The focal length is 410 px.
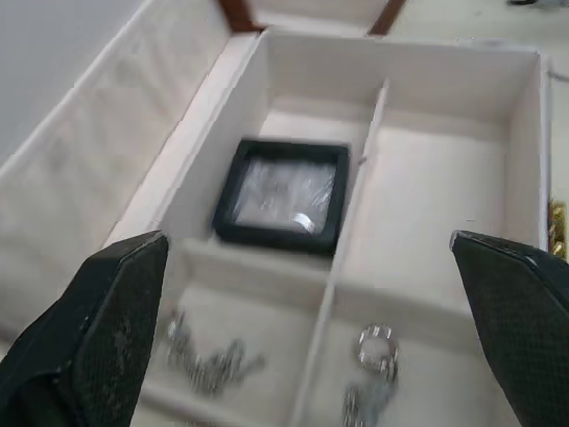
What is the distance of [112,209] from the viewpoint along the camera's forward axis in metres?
0.227

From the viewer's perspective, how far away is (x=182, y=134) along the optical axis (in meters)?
0.259

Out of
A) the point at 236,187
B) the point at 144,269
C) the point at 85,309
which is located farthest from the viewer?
the point at 236,187

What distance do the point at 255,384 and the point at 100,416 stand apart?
15.2 centimetres

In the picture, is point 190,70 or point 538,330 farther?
point 190,70

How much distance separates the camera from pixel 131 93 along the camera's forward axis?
8.89 inches

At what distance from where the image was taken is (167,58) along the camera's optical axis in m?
0.245

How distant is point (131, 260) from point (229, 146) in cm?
18.3

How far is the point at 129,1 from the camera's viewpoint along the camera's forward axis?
0.213 meters

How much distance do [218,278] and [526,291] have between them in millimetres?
174

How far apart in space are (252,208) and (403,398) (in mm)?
127

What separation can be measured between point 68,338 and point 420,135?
9.95 inches

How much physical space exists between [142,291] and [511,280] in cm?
7.1

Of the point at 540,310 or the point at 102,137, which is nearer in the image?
the point at 540,310

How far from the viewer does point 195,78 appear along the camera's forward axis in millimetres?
271

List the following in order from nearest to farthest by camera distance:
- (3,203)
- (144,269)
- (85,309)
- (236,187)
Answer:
(85,309) < (144,269) < (3,203) < (236,187)

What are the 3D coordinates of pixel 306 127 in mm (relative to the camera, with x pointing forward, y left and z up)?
(293, -16, 61)

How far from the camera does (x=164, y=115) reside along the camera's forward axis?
0.253 meters

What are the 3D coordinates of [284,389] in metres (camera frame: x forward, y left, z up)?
(0.203, 0.000, -0.086)

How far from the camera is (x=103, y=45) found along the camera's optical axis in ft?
0.669

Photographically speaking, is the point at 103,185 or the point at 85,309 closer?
the point at 85,309

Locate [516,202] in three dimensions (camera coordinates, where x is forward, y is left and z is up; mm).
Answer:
(208, -117, 6)

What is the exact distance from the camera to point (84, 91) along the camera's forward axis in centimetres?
19.8
